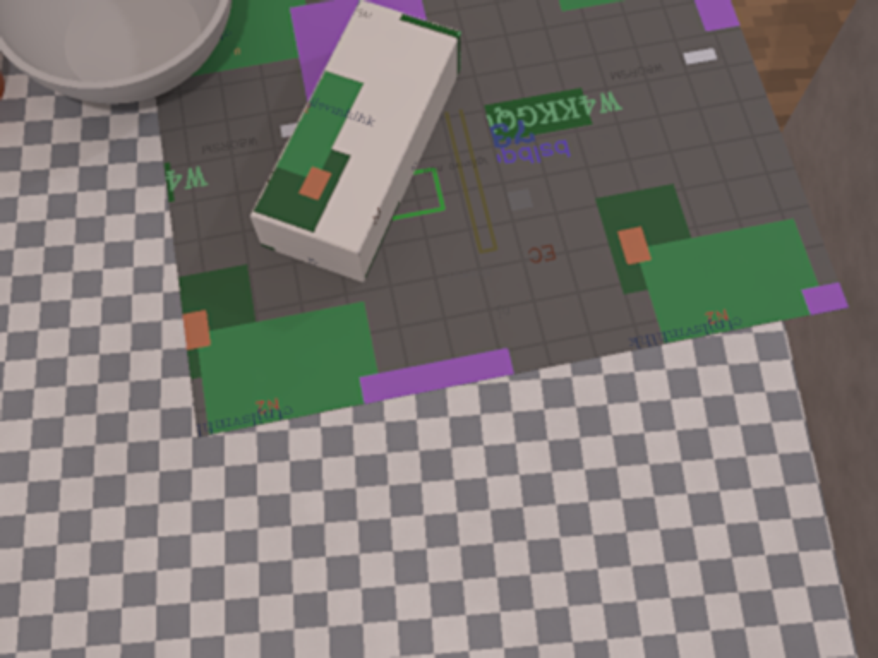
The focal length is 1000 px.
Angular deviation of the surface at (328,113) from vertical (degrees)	90
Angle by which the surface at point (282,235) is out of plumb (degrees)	1
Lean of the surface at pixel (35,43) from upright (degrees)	33
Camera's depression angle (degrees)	69
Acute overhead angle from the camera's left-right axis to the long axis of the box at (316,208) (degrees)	69
